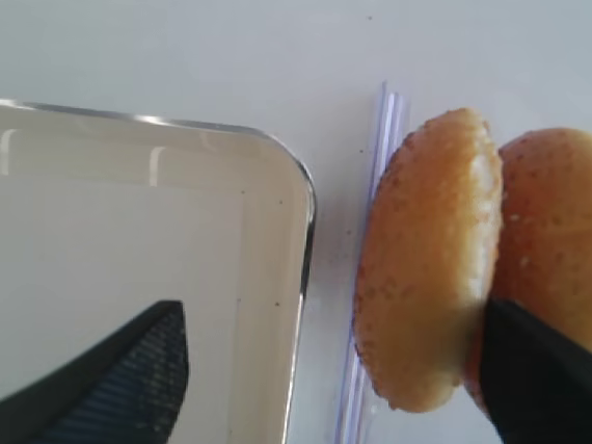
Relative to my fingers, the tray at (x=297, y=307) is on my left.
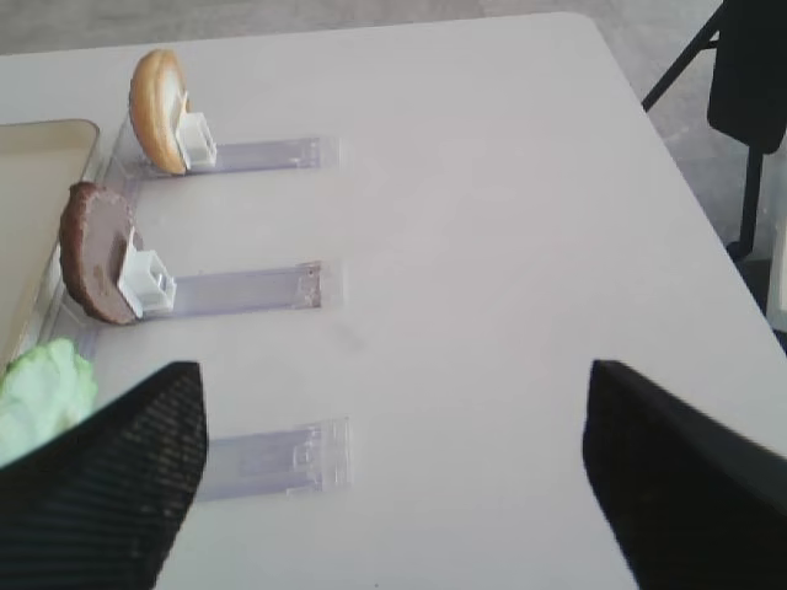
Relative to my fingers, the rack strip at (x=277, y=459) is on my left.
